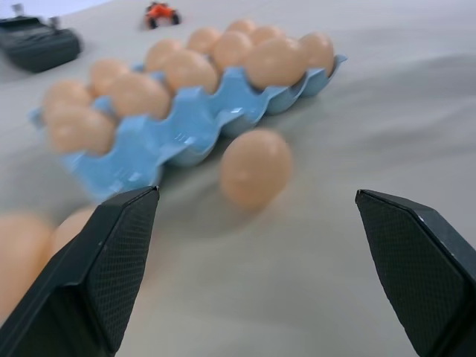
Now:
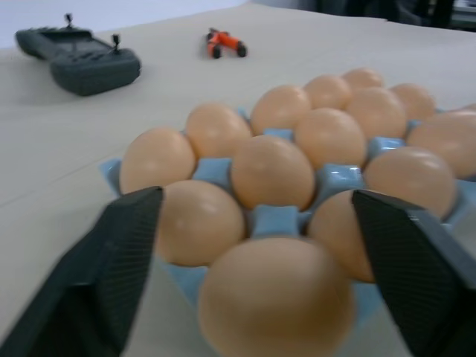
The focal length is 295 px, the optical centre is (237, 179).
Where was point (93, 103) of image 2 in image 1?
[43, 78]
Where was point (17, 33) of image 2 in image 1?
out of view
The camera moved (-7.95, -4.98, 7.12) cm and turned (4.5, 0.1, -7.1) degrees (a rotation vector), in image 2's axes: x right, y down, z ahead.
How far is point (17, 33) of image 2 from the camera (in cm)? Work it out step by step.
Same point in image 1: out of view, so can't triangulate
Estimated depth: about 38.1 cm
